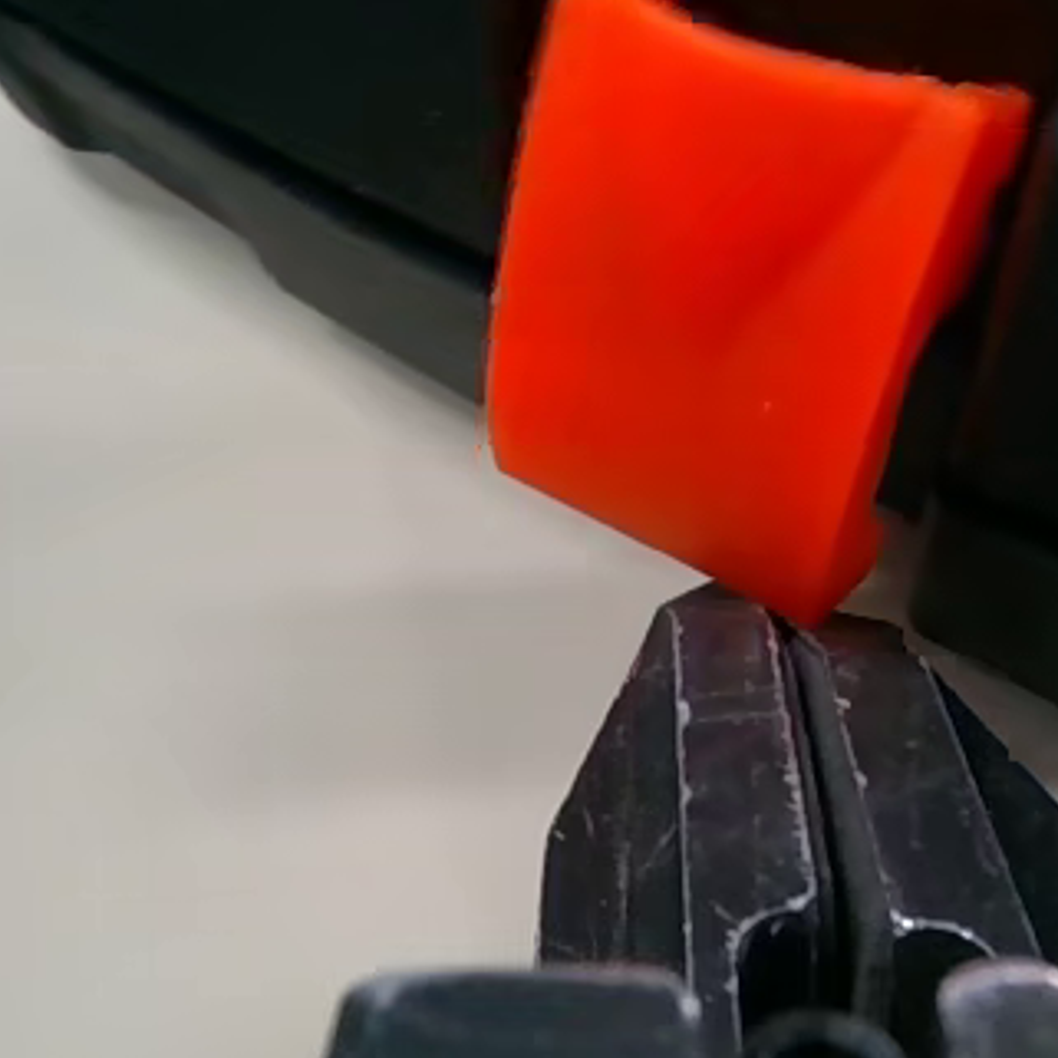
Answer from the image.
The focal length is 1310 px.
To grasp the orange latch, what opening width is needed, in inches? Approximately 1.0 in.
